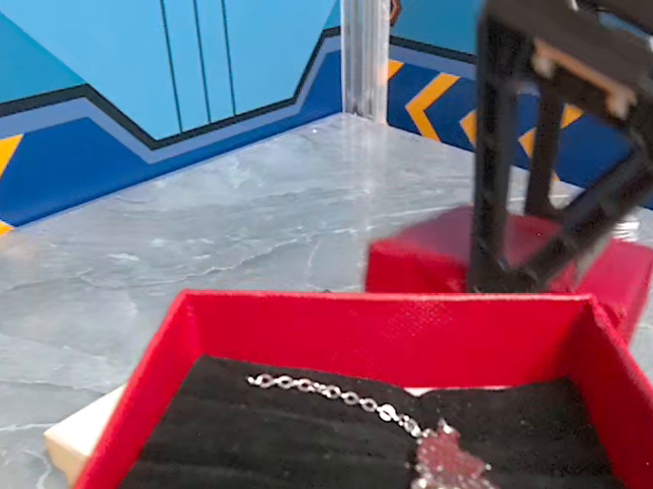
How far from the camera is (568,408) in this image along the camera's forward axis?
114 millimetres

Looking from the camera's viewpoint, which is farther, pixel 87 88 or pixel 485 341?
pixel 87 88

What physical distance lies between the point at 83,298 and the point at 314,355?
1.331ft

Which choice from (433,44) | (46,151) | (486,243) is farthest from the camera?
(433,44)

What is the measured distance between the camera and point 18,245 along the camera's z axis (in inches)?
22.32

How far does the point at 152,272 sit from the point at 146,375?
434 millimetres

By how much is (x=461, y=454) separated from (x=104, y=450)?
5.3 cm

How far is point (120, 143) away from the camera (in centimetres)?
69.5

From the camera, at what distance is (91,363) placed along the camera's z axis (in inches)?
17.18

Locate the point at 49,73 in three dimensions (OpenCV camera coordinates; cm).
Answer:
(-22.7, -12.7, 63.2)

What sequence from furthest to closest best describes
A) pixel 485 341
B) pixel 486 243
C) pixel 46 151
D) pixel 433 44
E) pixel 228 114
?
1. pixel 433 44
2. pixel 228 114
3. pixel 46 151
4. pixel 486 243
5. pixel 485 341

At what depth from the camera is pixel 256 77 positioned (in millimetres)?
800

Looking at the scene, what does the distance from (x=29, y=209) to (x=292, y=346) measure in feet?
1.876

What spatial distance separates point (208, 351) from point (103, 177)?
0.590m

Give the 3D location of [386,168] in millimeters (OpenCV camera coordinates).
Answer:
(65, -68, 708)

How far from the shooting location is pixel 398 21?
0.862 metres

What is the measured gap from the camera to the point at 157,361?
116mm

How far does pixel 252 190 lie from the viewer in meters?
0.656

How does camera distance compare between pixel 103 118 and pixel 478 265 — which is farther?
pixel 103 118

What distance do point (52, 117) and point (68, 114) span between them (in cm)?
1.5

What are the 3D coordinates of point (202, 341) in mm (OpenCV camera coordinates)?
(-23, 18, 134)

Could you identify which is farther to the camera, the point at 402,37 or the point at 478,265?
the point at 402,37

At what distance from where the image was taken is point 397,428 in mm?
112
